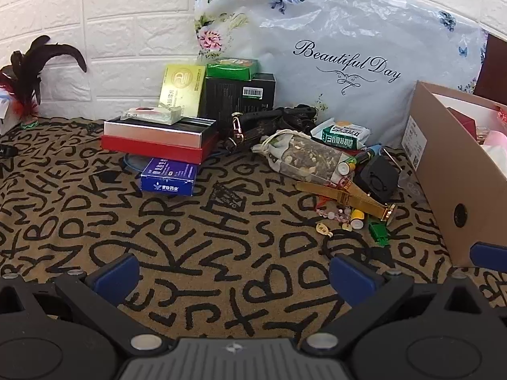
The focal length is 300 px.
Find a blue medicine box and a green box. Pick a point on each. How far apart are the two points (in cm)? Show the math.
Blue medicine box: at (165, 176), depth ≈ 30.7 cm
Green box: at (240, 69), depth ≈ 39.1 cm
Difference in the image plane ≈ 17.1 cm
Depth difference = 39.1 - 30.7 = 8.4 cm
Straight-line distance = sqrt(difference in the image plane^2 + depth difference^2) = sqrt(17.1^2 + 8.4^2) = 19.1 cm
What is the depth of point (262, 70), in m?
0.440
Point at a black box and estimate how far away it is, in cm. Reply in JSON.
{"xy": [225, 96], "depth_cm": 42.3}
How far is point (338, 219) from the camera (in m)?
0.309
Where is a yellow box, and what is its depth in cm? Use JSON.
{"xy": [182, 82], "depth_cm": 44.5}
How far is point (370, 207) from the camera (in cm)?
29.9
